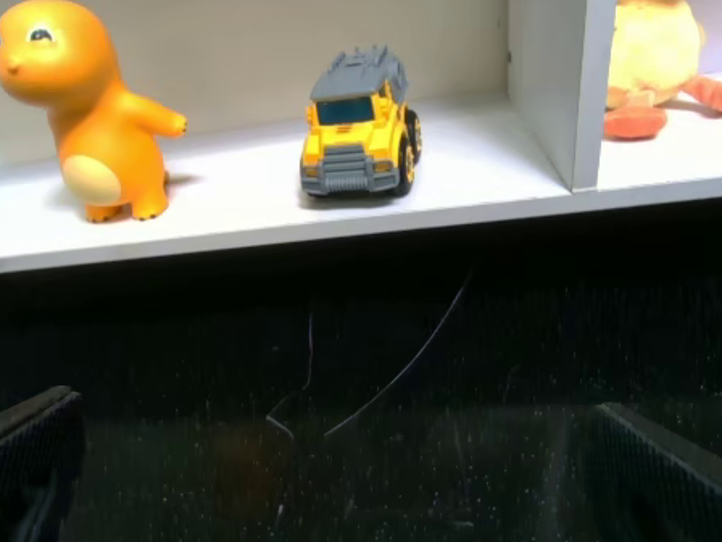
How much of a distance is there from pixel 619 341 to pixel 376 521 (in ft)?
0.581

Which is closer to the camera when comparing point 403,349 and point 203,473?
point 203,473

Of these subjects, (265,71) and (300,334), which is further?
(265,71)

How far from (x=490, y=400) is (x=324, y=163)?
0.158 metres

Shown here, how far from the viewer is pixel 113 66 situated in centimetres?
29.5

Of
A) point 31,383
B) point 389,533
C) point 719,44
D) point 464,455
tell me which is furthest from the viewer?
point 719,44

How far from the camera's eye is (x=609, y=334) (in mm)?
323

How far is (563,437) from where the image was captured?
0.269 metres

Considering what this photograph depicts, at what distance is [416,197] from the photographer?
30.7cm

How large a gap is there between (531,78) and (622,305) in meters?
0.156

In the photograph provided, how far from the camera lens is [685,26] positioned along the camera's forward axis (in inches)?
12.93

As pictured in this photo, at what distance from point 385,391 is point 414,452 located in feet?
0.148

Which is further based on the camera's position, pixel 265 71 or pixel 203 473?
pixel 265 71

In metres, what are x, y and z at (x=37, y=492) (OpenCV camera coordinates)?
(-0.053, 0.037, 0.081)

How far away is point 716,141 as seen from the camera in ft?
1.019

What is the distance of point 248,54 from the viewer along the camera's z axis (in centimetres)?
43.6

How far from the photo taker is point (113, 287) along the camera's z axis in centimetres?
44.2

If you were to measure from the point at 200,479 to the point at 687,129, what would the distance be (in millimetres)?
343

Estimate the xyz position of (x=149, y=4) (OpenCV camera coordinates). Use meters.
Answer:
(-0.175, -0.221, 0.413)

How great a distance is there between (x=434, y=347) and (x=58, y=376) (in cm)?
26.5

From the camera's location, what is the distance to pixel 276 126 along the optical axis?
1.507 ft

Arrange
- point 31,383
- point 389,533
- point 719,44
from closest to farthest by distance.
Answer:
point 389,533 → point 31,383 → point 719,44

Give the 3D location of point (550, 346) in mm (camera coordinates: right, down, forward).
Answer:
(111, 44, 322)
